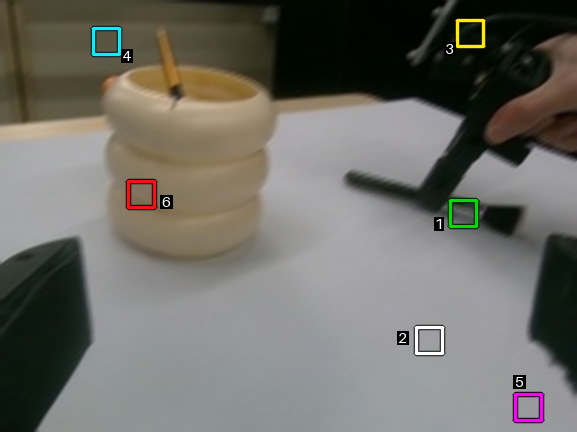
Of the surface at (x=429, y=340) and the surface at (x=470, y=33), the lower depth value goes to the surface at (x=429, y=340).
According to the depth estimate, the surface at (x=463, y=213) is 41.0 centimeters from the camera.
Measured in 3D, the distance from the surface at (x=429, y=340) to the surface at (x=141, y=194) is 18.2 centimeters.
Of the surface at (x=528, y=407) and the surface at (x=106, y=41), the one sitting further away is the surface at (x=106, y=41).
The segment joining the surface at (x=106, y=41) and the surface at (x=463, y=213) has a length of 140.4 centimeters.
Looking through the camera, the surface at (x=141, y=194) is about 26.4 centimeters away.
